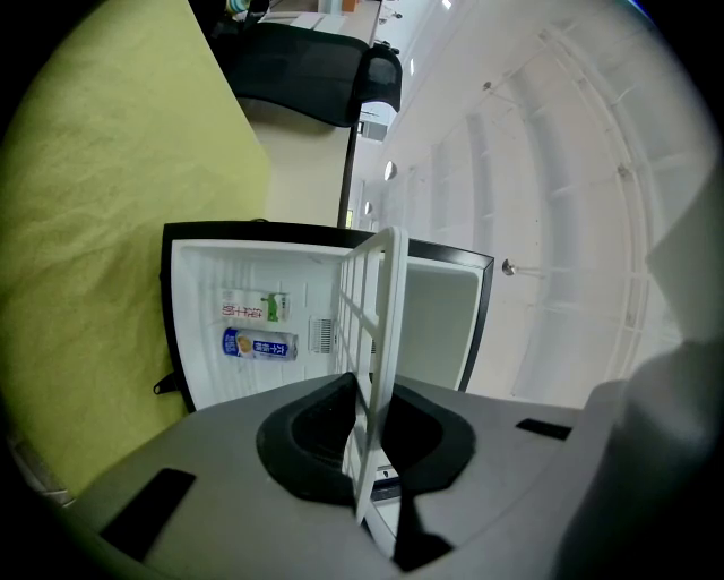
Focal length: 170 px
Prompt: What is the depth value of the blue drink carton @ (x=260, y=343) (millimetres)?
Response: 254 mm.

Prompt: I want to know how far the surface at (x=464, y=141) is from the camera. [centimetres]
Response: 222.8 cm.

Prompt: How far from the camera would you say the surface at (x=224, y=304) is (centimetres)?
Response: 24.1 cm.

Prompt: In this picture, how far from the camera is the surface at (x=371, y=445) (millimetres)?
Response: 81 mm.

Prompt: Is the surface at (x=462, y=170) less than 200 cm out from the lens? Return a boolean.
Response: False

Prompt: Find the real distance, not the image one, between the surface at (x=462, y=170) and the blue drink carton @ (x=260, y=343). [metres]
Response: 3.572 m.

